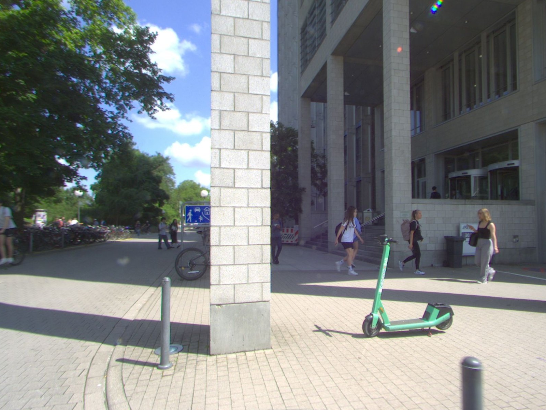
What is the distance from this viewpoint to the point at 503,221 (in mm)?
10703

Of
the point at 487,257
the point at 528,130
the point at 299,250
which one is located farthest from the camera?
the point at 299,250

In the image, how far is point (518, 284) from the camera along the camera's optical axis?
7.24 m

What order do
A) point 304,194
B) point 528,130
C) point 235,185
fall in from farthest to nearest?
point 304,194
point 528,130
point 235,185

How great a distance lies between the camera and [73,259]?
12.1 meters

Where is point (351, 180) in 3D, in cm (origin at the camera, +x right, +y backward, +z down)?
(650, -2725, -191)

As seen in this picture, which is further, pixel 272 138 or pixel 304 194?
pixel 304 194

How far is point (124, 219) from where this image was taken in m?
50.6

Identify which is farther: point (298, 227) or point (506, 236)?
point (298, 227)

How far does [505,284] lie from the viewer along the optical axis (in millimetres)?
7232

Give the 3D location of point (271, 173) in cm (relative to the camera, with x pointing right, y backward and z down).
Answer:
(-1, -371, -34)

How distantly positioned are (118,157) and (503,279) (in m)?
21.1

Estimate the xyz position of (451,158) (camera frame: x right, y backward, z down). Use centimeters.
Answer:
(907, -1656, -226)

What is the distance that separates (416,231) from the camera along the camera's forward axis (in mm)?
8490

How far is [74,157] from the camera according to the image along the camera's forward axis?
550 inches

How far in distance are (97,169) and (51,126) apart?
24.9 feet

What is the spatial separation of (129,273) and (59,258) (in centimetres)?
512

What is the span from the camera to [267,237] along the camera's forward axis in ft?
12.0

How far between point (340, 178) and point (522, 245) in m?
7.44

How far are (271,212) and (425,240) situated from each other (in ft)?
26.5

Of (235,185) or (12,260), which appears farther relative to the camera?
(12,260)

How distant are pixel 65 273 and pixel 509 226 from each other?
13.4 m

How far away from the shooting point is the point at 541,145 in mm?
11111
